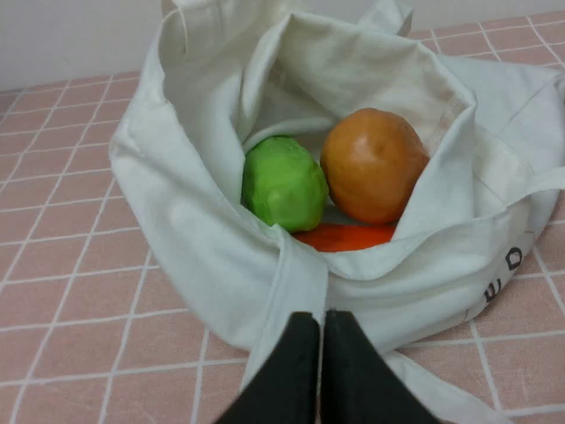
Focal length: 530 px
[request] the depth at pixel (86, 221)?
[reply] 14.8 in
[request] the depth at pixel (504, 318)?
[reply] 10.5 in
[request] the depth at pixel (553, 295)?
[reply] 10.8 in
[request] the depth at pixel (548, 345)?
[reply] 10.0 in
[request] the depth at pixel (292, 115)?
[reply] 12.8 in
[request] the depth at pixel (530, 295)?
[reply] 10.9 in
